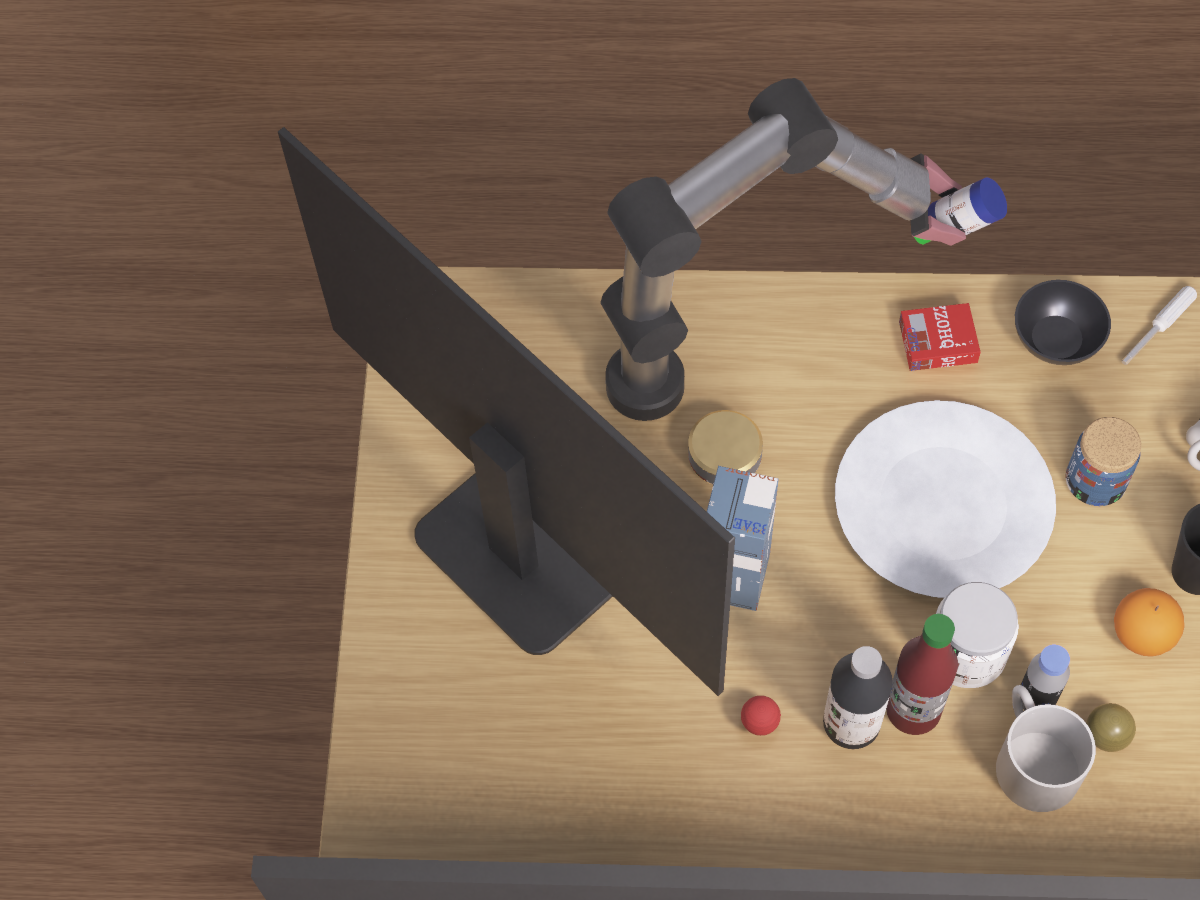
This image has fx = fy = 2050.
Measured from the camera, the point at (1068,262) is 10.7 feet away.
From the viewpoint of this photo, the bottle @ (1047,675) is 7.0 feet away.
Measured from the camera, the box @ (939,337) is 7.9 feet away.
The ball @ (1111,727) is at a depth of 7.0 feet.
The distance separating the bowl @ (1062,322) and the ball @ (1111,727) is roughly 1.7 feet.
